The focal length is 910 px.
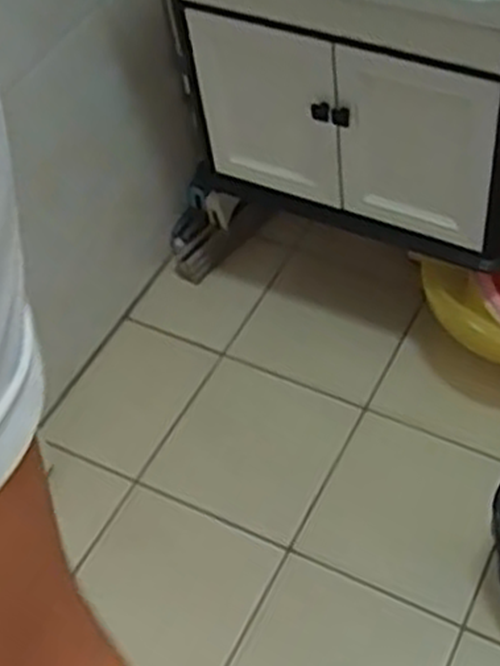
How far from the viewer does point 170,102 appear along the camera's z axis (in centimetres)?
170.1

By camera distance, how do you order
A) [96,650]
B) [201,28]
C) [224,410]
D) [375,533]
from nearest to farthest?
[96,650]
[201,28]
[375,533]
[224,410]

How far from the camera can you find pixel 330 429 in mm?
1653

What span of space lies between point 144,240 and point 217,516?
61.4cm

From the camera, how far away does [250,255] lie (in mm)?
1880

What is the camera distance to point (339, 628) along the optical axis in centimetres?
146.1

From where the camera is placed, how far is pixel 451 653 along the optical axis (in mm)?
1401

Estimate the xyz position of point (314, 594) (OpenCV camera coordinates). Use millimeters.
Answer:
(106, 425, 1493)

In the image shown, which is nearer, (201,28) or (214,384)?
(201,28)

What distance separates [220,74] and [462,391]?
0.751m

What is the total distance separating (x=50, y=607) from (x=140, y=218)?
1534 millimetres

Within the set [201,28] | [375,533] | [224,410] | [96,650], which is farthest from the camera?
[224,410]

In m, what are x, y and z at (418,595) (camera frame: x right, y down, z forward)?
(0.272, 0.423, 1.464)

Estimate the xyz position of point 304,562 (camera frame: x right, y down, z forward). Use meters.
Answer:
(0.090, 0.378, 1.512)

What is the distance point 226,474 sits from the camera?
1622 mm

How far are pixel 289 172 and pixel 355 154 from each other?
14.9cm

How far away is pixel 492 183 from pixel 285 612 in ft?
2.496

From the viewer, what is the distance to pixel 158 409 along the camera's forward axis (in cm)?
171.3

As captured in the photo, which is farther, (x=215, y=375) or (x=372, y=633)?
(x=215, y=375)

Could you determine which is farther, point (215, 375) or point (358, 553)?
point (215, 375)

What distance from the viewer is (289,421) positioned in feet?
5.479

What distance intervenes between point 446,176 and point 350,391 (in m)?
0.484

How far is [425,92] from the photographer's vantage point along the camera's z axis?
1253mm
